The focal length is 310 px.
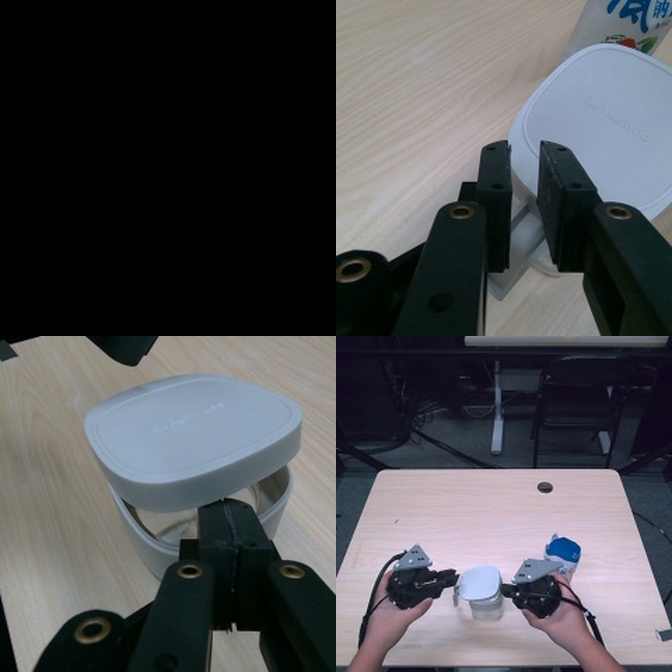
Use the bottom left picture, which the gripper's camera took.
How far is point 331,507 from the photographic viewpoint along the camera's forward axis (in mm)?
231

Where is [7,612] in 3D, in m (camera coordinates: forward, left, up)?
(0.211, 0.106, -0.072)

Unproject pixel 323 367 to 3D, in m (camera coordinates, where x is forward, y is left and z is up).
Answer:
(0.335, -0.180, 0.158)

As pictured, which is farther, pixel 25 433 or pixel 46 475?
pixel 25 433

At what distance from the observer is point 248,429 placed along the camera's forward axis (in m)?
0.10

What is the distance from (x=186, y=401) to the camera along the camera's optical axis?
128 mm

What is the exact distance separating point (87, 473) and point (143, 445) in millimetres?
181

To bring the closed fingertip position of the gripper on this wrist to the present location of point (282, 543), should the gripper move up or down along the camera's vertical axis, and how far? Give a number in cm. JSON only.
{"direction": "down", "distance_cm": 2.3}

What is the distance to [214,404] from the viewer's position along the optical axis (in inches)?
4.79

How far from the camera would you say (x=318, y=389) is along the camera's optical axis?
313 mm

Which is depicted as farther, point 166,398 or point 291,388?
point 291,388

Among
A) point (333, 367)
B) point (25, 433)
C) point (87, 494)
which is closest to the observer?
point (87, 494)

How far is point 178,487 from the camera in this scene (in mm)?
90

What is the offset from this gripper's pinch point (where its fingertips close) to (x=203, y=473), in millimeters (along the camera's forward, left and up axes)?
(-22, 8, 15)

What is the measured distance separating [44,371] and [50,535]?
225mm

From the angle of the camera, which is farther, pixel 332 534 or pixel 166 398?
pixel 332 534

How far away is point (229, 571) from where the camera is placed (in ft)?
0.26

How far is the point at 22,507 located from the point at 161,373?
209 mm

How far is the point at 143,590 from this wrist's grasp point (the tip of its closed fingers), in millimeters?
117

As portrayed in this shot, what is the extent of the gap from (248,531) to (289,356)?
1.141 ft

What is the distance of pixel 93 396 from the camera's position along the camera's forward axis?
1.094ft

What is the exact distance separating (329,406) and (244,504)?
0.827ft

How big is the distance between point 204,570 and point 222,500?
4.4 cm

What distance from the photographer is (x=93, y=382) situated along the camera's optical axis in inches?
13.68

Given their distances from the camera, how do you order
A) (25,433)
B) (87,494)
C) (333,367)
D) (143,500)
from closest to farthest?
(143,500)
(87,494)
(25,433)
(333,367)

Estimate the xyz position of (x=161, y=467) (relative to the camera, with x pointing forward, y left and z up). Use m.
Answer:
(0.092, 0.002, 0.011)

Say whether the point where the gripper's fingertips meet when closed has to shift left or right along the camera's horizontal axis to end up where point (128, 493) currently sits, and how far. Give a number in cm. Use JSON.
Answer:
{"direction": "left", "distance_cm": 3.1}
